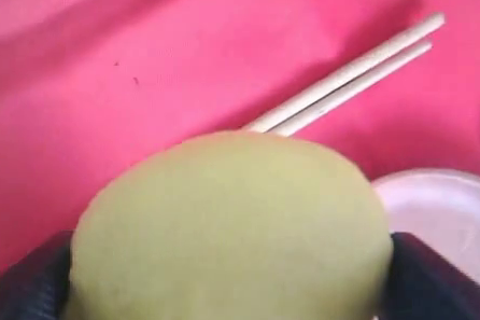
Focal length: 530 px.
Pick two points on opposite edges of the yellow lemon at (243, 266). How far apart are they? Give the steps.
Actual size ≈ 6.2 cm
Endpoints: (70, 266), (389, 266)
Apparent size = 389 - 70 = 319 px
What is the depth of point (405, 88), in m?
0.254
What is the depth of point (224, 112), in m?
0.235
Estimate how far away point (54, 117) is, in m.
0.218
